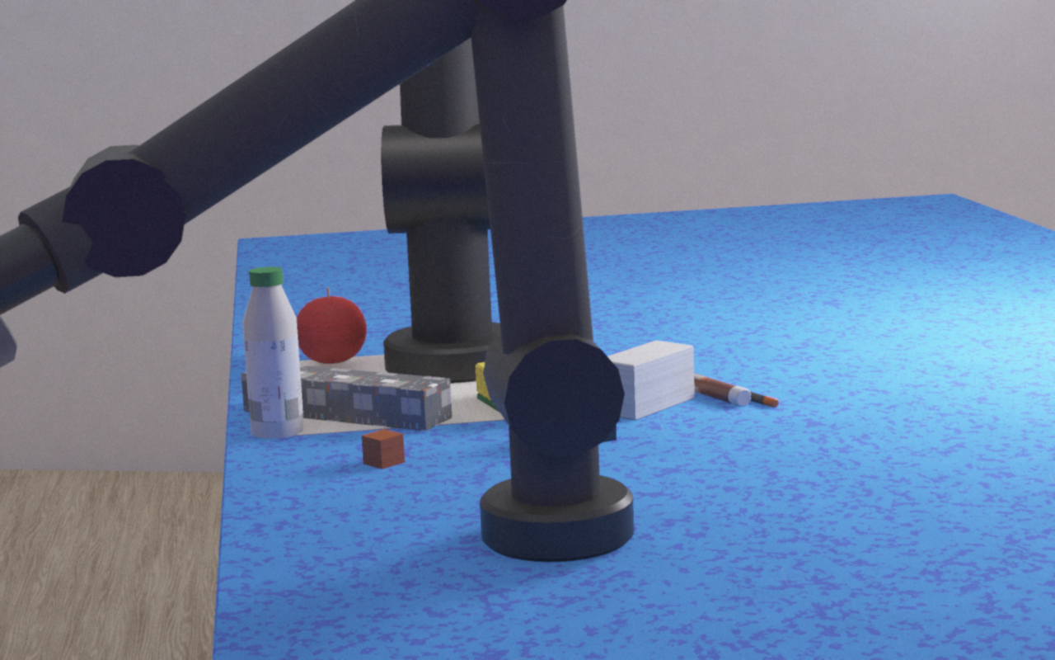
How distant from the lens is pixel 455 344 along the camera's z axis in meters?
1.840

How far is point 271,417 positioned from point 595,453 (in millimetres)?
425

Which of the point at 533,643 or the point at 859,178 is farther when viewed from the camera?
the point at 859,178

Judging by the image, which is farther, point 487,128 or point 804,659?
point 487,128

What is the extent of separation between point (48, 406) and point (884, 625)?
3.737 metres

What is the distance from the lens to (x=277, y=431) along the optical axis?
165.4cm

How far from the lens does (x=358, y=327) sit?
191.0 cm

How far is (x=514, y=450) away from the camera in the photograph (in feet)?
4.356

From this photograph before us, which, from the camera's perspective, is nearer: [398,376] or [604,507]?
[604,507]

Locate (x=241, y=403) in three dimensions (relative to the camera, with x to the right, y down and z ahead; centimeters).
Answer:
(-27.9, 7.1, 179.0)

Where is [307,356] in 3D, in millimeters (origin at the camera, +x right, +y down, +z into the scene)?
(-237, 29, 1975)

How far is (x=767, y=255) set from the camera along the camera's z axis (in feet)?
8.045

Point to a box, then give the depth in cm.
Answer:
(372, 398), 167.7 cm

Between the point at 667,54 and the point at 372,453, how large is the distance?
8.946 ft

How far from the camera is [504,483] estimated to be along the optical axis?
4.525 feet

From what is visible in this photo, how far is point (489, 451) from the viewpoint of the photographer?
5.213ft

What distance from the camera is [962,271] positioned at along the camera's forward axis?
229.1 cm

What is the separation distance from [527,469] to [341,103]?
29.2 centimetres
